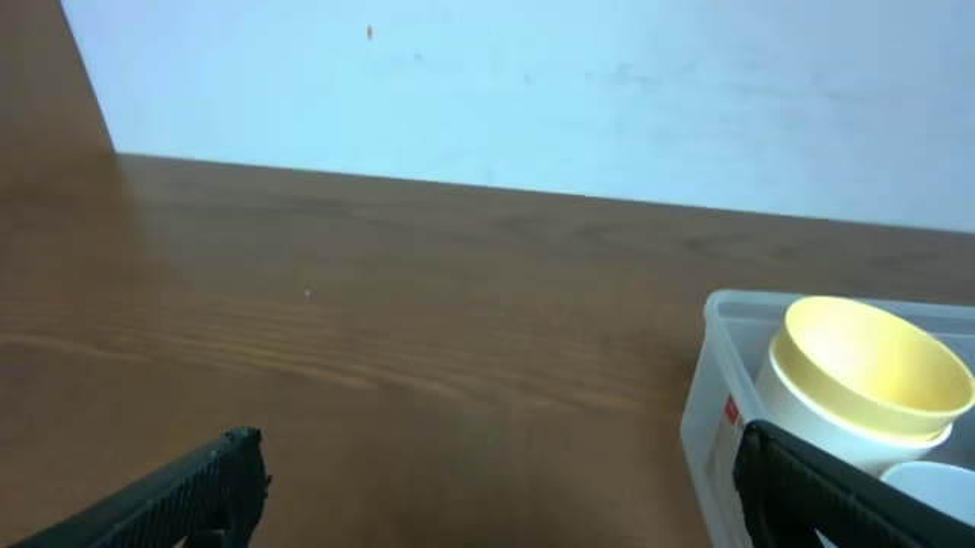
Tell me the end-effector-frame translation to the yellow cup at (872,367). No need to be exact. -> Right: 18 centimeters / down: 7 centimeters / forward: 12 centimeters.
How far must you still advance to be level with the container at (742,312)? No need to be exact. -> Approx. 16 centimeters.
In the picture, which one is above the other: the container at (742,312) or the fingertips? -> The container at (742,312).
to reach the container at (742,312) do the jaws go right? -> Yes.
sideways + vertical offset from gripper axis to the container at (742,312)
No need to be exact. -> Right: 14 centimeters / down: 6 centimeters.
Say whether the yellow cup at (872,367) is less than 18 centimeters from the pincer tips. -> No.
